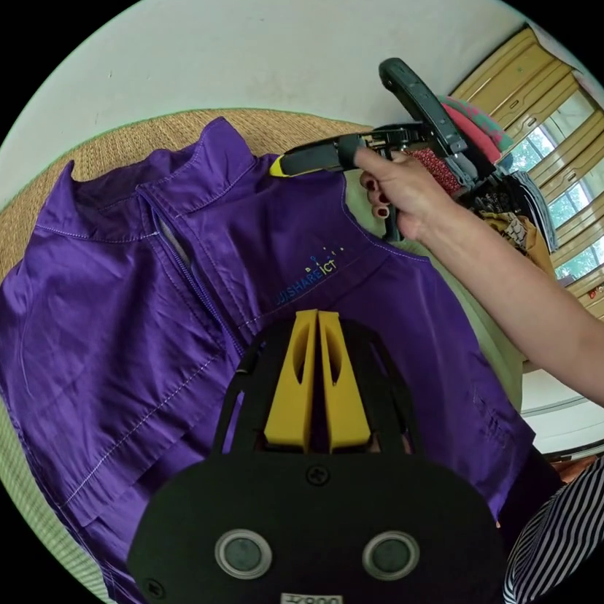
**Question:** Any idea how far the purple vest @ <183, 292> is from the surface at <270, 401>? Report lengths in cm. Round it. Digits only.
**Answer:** 15

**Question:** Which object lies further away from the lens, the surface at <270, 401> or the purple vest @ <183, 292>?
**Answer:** purple vest @ <183, 292>

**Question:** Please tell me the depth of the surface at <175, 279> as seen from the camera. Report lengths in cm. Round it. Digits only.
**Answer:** 17

